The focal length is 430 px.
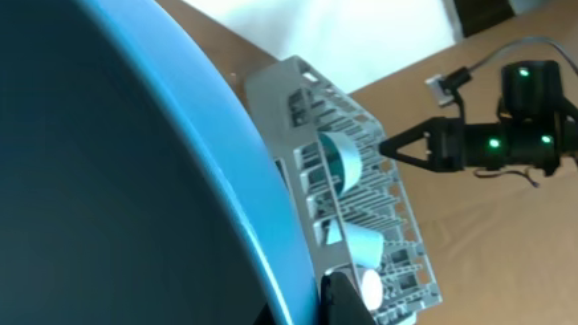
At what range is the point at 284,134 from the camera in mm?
687

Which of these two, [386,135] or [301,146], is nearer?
[301,146]

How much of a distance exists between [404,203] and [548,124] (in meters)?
0.60

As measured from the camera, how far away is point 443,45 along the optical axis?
1.12 metres

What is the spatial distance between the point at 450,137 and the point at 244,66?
415mm

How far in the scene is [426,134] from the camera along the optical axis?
0.51 meters

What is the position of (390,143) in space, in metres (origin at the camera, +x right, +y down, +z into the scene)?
(0.127, -0.023, 0.529)

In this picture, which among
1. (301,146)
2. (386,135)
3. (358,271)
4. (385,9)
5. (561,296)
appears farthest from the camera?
(386,135)

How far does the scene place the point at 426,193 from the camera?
110.5 cm

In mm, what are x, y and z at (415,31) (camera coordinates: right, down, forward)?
(303, -314, 999)

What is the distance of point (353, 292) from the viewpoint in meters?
0.08

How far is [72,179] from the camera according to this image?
0.13m

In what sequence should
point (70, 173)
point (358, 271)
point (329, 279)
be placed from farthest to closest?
1. point (358, 271)
2. point (70, 173)
3. point (329, 279)

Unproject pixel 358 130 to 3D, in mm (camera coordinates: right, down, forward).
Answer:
(167, -77, 1021)

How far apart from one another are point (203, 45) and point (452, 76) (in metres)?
0.38

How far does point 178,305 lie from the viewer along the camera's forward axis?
12.8 cm

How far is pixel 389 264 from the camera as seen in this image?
952mm

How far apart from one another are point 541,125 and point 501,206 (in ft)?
1.90

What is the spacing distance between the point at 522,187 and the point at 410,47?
0.44 meters

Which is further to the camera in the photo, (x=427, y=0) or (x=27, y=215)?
(x=427, y=0)

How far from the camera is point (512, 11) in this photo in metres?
1.05

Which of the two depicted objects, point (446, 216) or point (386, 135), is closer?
point (446, 216)

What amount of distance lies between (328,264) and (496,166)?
0.860ft
